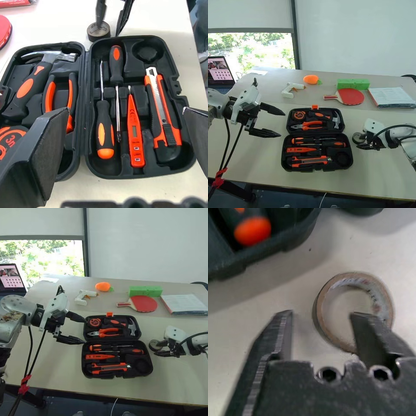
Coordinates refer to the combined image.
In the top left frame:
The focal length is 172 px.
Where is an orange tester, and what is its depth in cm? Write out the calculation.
Location: (134, 138)
Edge pixels: (129, 94), (138, 167)
Size in the image = √((138 − 129)² + (167 − 94)²) = 74 px
Real size ≈ 10.2 cm
Distance = focal length × real size ÷ size in the image = 172 × 10.2 ÷ 74 = 23.7 cm
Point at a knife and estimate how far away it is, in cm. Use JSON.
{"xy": [162, 117], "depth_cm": 23.4}
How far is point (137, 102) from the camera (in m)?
0.243
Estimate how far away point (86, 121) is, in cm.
22.6
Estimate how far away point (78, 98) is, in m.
0.245
